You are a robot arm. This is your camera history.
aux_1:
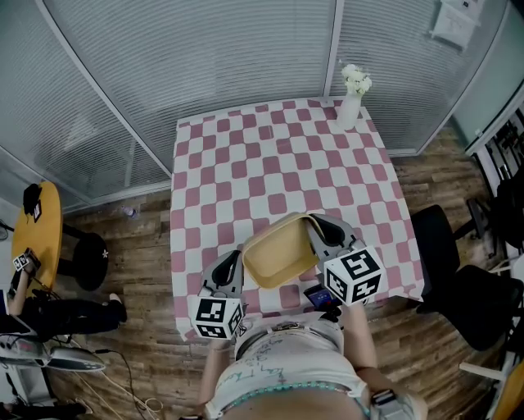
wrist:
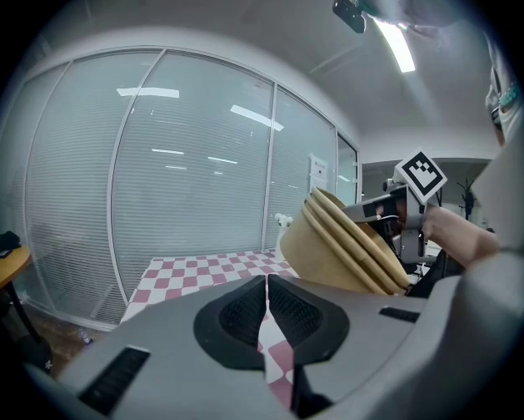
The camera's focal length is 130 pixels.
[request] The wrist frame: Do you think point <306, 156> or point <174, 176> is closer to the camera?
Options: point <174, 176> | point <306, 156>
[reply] point <174, 176>
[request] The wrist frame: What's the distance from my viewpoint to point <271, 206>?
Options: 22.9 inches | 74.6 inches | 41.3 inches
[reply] 41.3 inches
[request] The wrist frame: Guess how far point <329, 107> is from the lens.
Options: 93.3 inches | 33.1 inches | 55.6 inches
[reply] 55.6 inches
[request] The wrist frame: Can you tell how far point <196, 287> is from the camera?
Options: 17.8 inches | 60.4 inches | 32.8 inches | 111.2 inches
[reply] 17.8 inches
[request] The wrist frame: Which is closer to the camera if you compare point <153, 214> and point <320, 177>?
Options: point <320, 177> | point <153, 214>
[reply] point <153, 214>
